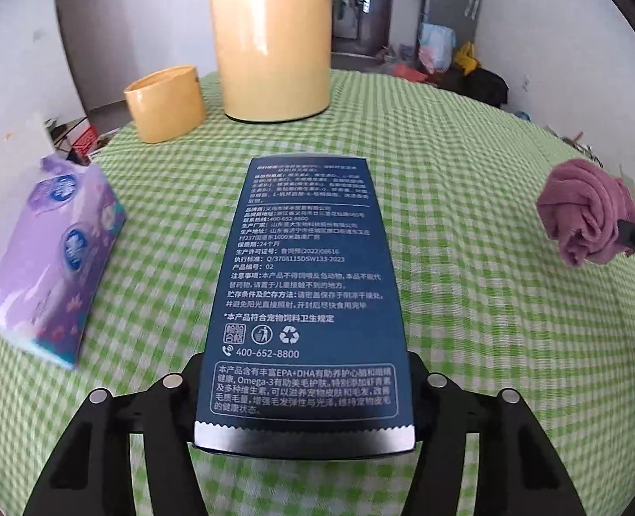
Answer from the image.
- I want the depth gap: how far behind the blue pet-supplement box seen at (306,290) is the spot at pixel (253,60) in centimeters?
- 13.4 cm
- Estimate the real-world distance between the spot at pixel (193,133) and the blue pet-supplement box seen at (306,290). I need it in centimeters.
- 28.3 cm
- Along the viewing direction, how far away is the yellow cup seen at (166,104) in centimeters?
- 23.2 cm
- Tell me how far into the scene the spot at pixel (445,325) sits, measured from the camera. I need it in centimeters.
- 14.8 cm
